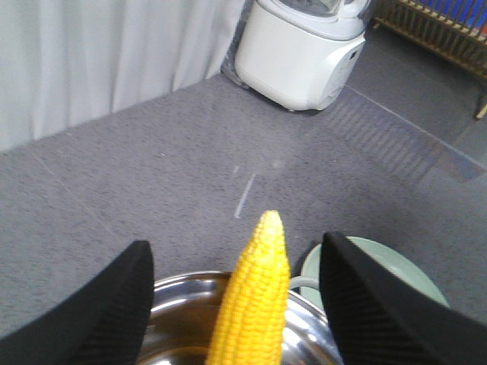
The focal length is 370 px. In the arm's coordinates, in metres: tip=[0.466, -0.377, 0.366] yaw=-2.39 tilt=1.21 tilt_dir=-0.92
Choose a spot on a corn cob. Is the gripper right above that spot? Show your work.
Corn cob: pixel (251, 321)
Where the gripper would land: below the image
Error right in the image ≈ 0.038 m
Error up in the image ≈ 0.026 m
Image right, in the arm's axes = (cos(yaw), sin(yaw)) = (cos(-2.39), sin(-2.39)) = (-0.731, -0.683)
Image up, in the arm's axes = (-sin(yaw), cos(yaw)) = (0.683, -0.731)
Move = error right × image right + error up × image up = 0.038 × (-0.731, -0.683) + 0.026 × (0.683, -0.731) = (-0.010, -0.045) m
Goal = tip + move = (0.466, -0.377) + (-0.010, -0.045) = (0.456, -0.422) m
Length of the move = √((-0.010)² + (-0.045)²) = 0.046 m
Lined up (within 0.02 m)? 0.046 ≥ 0.02, so no
